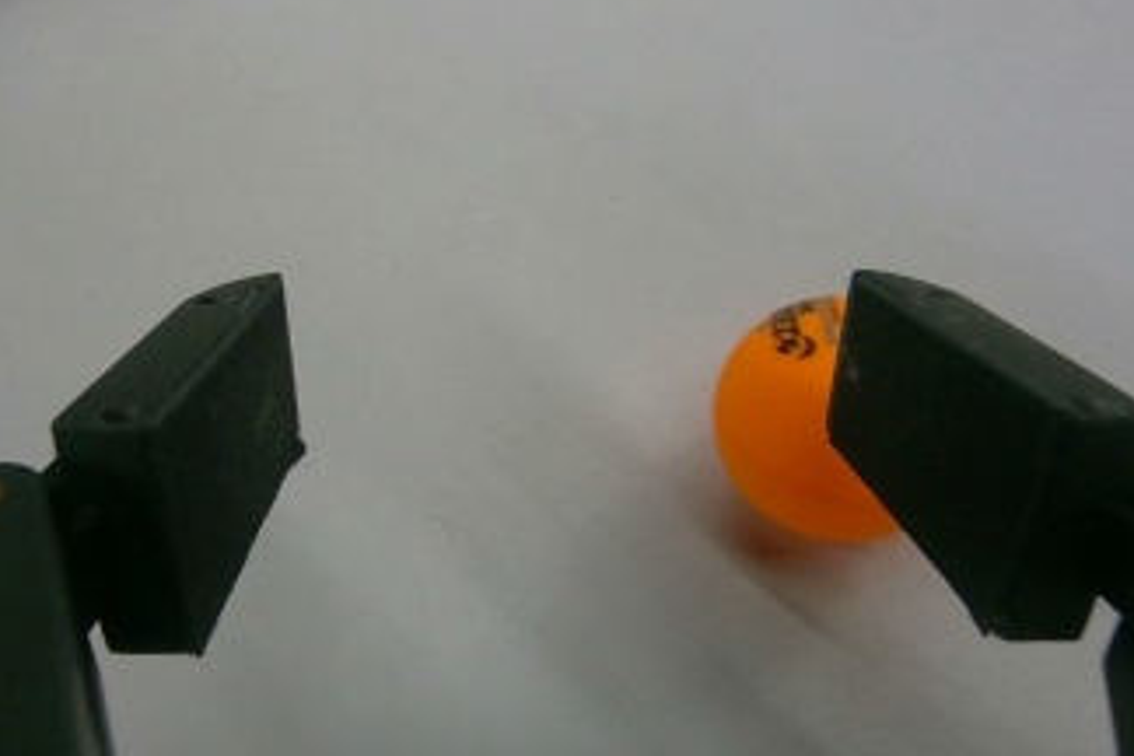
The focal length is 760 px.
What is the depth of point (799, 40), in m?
0.204
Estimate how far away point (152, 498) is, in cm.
6.9
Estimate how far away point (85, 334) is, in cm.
18.8
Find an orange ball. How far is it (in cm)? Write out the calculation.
Position in the image: (792, 442)
Edges: (768, 316), (819, 542)
Span in pixels = √((819 - 768)² + (542 - 316)²) = 232 px
Actual span ≈ 3.7 cm
Depth = focal length × actual span / span in pixels = 760 × 3.7 / 232 = 12.1 cm
